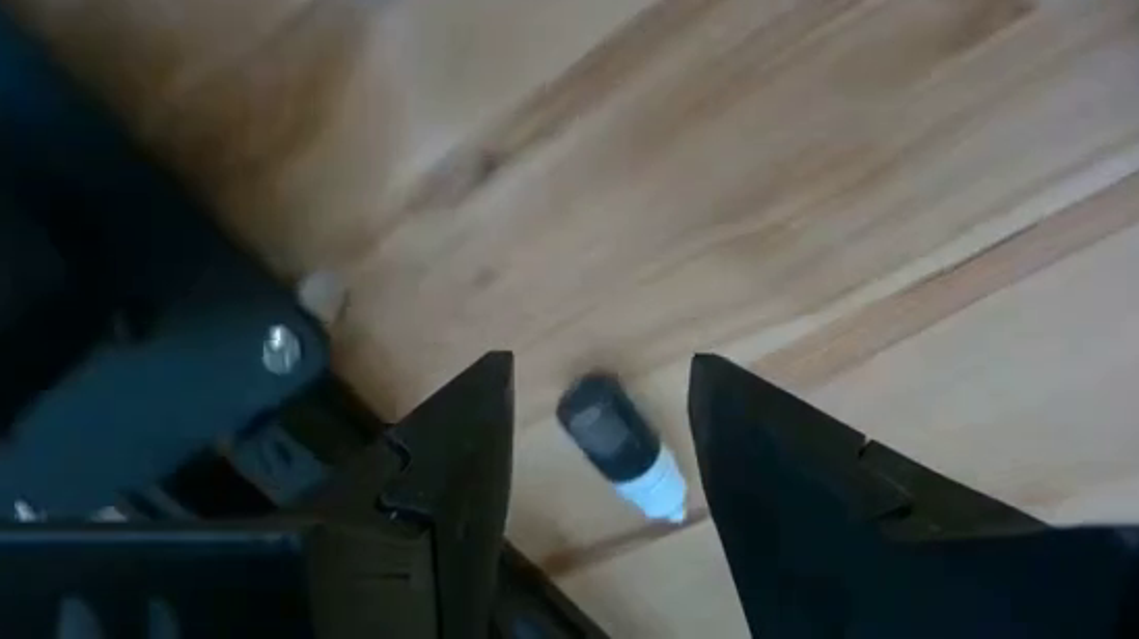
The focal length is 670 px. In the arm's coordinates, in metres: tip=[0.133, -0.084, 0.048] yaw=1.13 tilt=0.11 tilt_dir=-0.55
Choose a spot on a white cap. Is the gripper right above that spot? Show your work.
White cap: pixel (656, 488)
Spot straight below the gripper: (596, 247)
Gap right in the picture ≈ 0.018 m
Gap up in the picture ≈ -0.071 m
Picture right, in the arm's axes = (cos(yaw), sin(yaw)) = (cos(1.13), sin(1.13)) = (0.427, 0.904)
Picture up, in the arm's axes = (-sin(yaw), cos(yaw)) = (-0.904, 0.427)
Move = gap right × picture right + gap up × picture up = 0.018 × (0.427, 0.904) + (-0.071) × (-0.904, 0.427) = (0.072, -0.014) m
New position = tip + move = (0.133, -0.084) + (0.072, -0.014) = (0.205, -0.098) m
Distance to move = √(0.072² + (-0.014)²) = 0.073 m
Lined up (within 0.02 m)? 0.073 ≥ 0.02, so no
